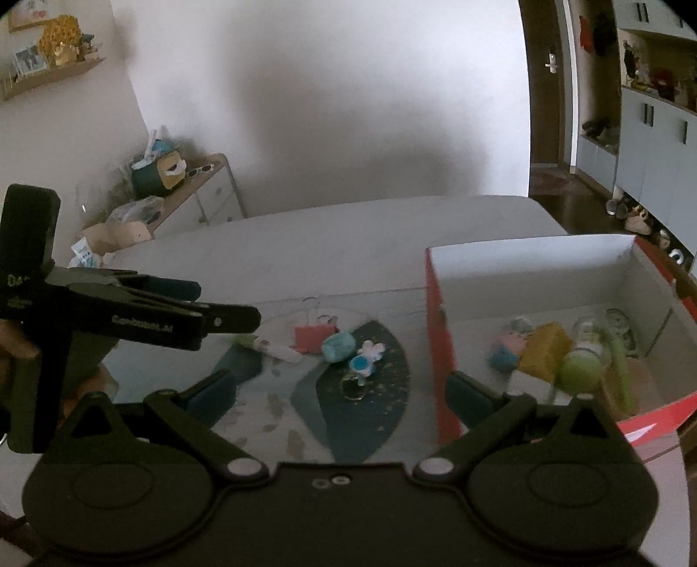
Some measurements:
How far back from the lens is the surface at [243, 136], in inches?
approximately 43.7 in
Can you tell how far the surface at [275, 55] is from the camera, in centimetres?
approximately 89.7 cm
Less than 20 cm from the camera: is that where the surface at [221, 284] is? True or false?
false
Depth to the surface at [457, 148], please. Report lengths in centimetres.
approximately 109.9 cm
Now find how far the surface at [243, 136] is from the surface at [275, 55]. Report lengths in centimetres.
approximately 34.9 cm
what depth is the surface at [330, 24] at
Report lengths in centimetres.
approximately 81.9 cm
